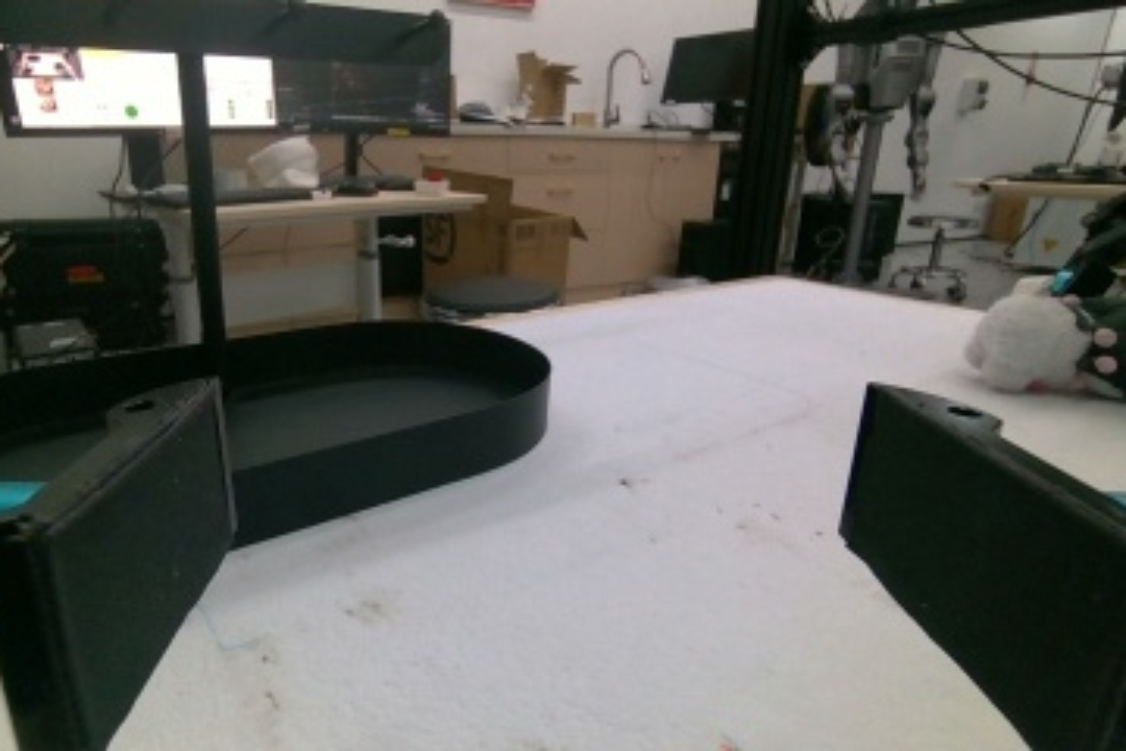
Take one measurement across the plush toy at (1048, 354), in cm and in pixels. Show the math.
True span ≈ 5.3 cm
Opposite edges: (1046, 389), (1053, 299)
Apparent span = √((1053 - 1046)² + (389 - 299)²) = 90 px
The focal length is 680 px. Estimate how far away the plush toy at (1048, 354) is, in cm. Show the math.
Distance from the camera = focal length · true span / apparent span = 680 · 5.3 / 90 = 40.0 cm
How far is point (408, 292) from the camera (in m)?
2.84
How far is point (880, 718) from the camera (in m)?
0.17
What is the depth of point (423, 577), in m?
0.23
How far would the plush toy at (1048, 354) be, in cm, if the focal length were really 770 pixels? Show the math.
Distance from the camera = focal length · true span / apparent span = 770 · 5.3 / 90 = 45.3 cm
